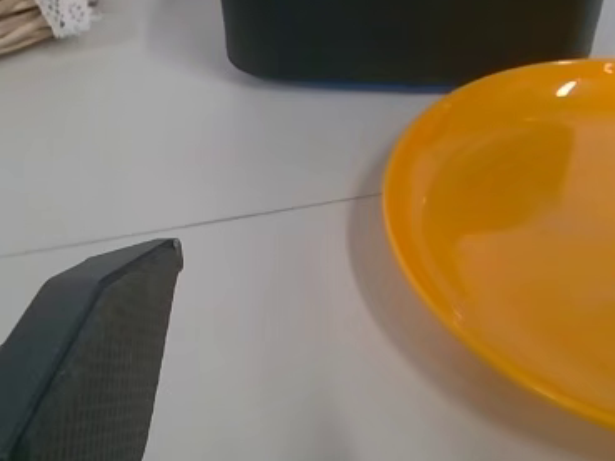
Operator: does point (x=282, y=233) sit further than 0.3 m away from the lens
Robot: No.
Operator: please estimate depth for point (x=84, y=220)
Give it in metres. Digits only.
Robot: 0.274
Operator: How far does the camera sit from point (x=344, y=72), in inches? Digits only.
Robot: 13.0
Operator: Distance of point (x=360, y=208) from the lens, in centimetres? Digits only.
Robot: 26.4
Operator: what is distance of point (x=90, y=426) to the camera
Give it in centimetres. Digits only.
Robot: 7.2
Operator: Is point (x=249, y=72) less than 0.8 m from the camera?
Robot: Yes.
